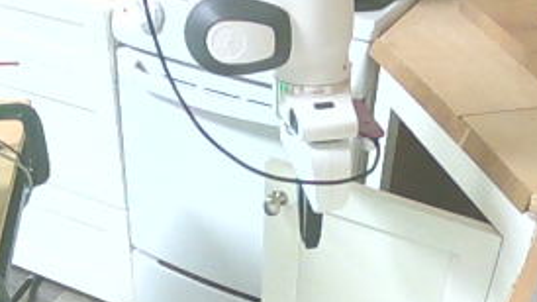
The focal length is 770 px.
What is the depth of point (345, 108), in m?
0.81
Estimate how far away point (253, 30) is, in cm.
76.6
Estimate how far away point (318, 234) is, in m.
0.95
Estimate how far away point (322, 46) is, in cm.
79.3
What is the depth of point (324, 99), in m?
0.82
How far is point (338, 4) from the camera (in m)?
0.78
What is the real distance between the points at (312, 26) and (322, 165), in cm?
14.1
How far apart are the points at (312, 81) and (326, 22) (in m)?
0.06
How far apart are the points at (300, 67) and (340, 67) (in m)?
0.04
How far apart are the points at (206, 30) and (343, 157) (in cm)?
19.0
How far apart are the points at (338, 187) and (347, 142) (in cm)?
4.9
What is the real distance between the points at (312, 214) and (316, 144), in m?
0.14
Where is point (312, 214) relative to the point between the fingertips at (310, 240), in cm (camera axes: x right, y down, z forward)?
0.1, -3.0, -3.9
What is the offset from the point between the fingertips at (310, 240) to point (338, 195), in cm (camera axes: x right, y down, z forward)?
2.4, -4.7, -14.3
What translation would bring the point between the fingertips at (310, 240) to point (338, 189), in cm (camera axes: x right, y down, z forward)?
2.3, -5.3, -14.6
